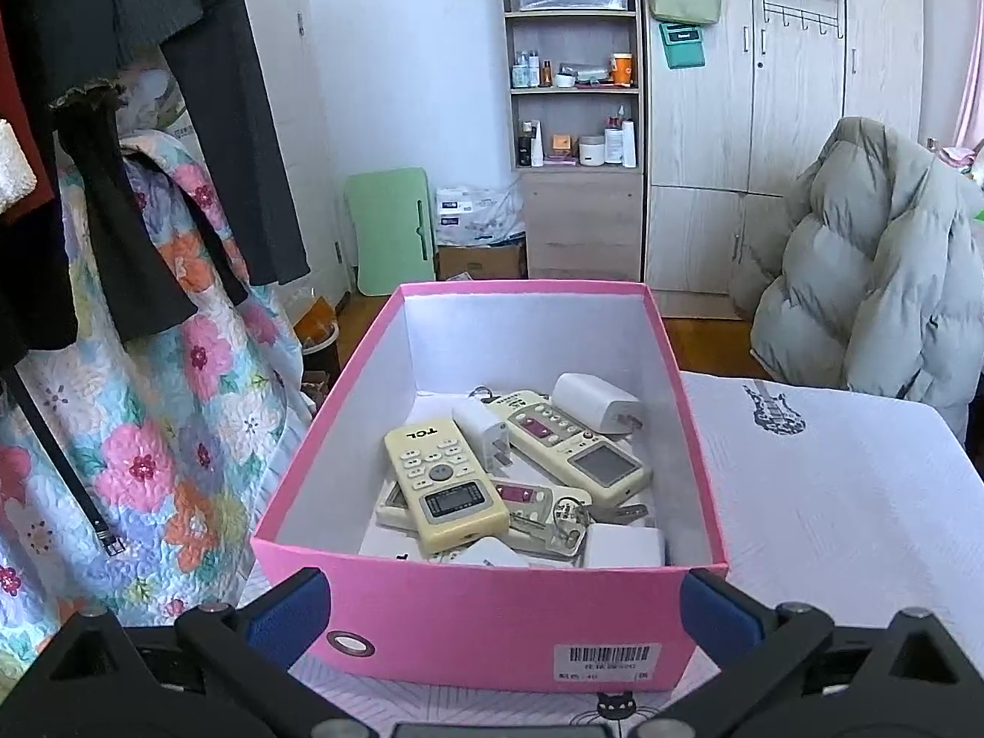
The span of the cream remote seen at column 452, row 499 from edge to edge is 5 cm.
The camera depth at the pink box is 23 cm.
The estimated depth of the flowered quilt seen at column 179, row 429 from the camera is 93 cm.
Out of the cream remote seen at column 452, row 499 and the white plug seen at column 588, row 399, closest to the camera is the cream remote.
From the lens, the grey puffy jacket seen at column 857, row 288 is about 86 cm away.
